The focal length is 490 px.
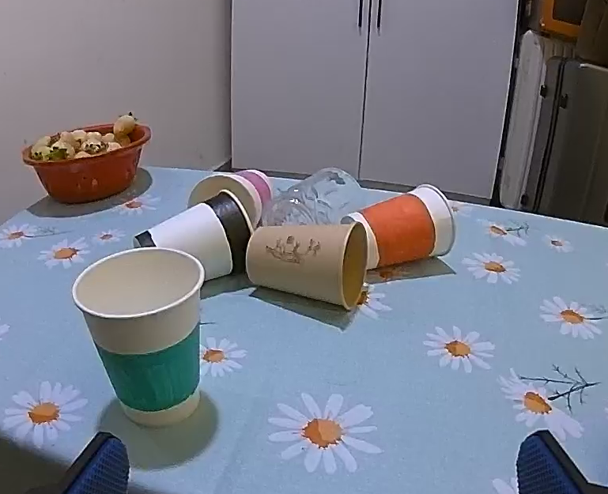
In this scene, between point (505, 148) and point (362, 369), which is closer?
point (362, 369)

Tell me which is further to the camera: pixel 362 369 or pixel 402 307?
pixel 402 307

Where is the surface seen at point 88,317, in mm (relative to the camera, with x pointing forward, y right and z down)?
(237, -114, 35)

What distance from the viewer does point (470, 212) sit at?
598mm

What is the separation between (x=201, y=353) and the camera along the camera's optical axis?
341 millimetres

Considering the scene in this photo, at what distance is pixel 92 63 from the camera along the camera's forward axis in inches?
40.93

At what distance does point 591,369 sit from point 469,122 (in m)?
1.446

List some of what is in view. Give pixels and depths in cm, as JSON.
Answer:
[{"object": "daisy-print tablecloth", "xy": [404, 379], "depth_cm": 31.9}]

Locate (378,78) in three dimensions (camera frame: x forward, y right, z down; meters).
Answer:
(1.640, 0.257, -0.602)

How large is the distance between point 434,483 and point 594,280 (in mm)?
337

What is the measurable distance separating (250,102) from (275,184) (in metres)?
1.247

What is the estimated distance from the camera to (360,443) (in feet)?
0.879

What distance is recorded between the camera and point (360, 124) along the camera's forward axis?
1.730m

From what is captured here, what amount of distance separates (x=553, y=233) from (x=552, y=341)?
244 millimetres

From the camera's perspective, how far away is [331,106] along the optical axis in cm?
172.9

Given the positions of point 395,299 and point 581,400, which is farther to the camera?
point 395,299

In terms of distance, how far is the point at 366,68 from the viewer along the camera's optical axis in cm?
163.2

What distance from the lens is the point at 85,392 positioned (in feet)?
0.978
